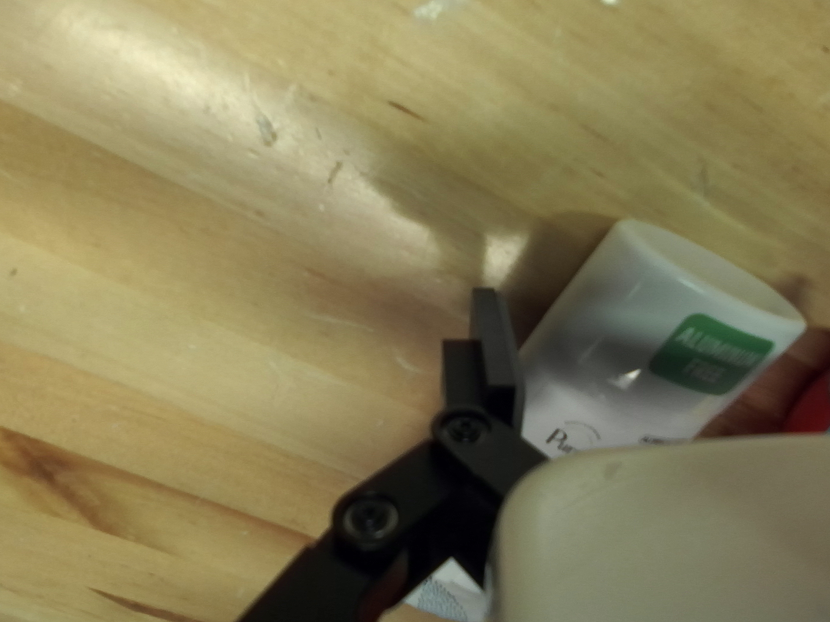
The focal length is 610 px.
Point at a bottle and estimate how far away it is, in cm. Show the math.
Pixel: (668, 345)
Edges: (561, 295), (715, 414)
Span in the image = sqrt((715 - 561)**2 + (414 - 295)**2) = 195 px
Physical span ~ 4.9 cm
Depth = focal length * physical span / span in the image = 610 * 4.9 / 195 = 15.3 cm
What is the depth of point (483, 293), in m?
0.137
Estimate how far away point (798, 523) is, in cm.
6.8
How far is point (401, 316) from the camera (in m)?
0.168
